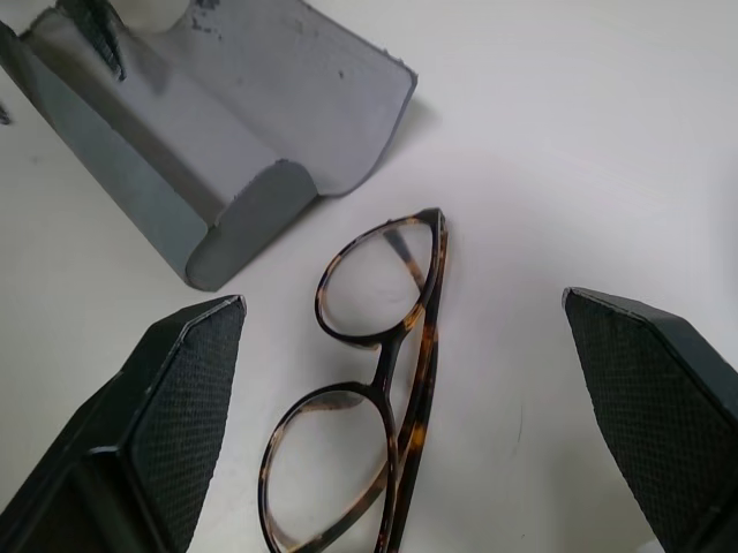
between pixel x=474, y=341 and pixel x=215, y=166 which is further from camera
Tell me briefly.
Pixel x=215, y=166 is further away.

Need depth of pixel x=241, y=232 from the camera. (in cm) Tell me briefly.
The depth is 16.6 cm.

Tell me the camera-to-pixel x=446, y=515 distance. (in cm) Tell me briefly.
It's 13.3 cm away.

